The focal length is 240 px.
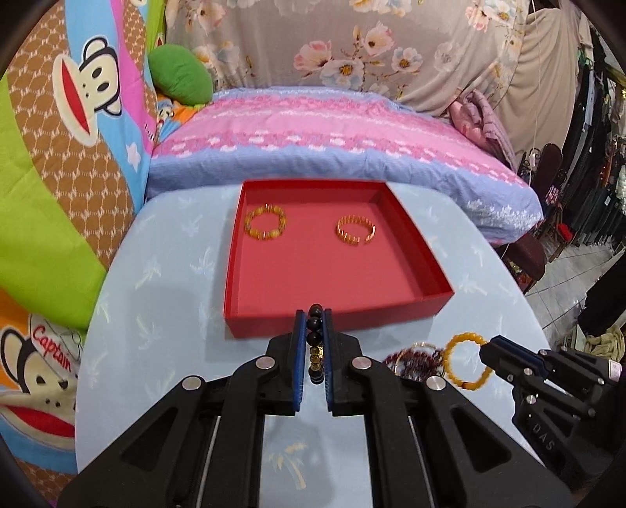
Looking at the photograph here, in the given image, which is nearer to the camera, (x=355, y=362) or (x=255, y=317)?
(x=355, y=362)

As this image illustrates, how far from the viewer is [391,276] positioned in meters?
0.309

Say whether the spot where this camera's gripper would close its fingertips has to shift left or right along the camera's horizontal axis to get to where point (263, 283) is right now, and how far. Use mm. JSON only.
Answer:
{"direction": "left", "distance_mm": 60}

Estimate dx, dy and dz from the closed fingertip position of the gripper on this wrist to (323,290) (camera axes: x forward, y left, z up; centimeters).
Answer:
(15.6, -1.3, -0.9)

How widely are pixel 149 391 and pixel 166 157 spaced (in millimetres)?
471

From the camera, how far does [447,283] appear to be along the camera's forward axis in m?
0.243

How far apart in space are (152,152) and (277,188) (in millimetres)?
372

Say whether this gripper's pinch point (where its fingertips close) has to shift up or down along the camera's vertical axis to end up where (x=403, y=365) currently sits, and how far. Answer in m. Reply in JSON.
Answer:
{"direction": "down", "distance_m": 0.084}

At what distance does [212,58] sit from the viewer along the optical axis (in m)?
0.756

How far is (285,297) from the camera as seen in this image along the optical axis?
0.275 metres

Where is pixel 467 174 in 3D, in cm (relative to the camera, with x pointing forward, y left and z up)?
(55.1, -43.6, 22.6)

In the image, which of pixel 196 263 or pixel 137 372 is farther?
pixel 196 263

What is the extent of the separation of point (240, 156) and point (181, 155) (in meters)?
0.141

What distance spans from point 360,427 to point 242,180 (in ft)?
1.542

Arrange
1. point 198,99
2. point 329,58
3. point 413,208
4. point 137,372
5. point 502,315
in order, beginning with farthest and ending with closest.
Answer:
point 329,58
point 198,99
point 413,208
point 502,315
point 137,372

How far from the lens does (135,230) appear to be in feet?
1.085

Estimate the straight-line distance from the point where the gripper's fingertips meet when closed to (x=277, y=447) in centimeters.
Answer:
14.6

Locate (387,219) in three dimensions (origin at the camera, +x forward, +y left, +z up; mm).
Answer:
(386, -125, 57)

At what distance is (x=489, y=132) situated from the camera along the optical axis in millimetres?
734

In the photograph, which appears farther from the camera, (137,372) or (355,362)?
(137,372)

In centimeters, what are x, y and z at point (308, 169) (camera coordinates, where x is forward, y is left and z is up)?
(48.4, 1.1, 17.7)

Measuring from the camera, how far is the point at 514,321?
264mm

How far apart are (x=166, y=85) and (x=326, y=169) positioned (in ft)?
2.218

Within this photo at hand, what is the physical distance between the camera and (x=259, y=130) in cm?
55.9

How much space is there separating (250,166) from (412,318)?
1.334ft

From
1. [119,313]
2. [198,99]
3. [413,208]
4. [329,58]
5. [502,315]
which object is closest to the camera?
[119,313]

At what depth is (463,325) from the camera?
261 mm
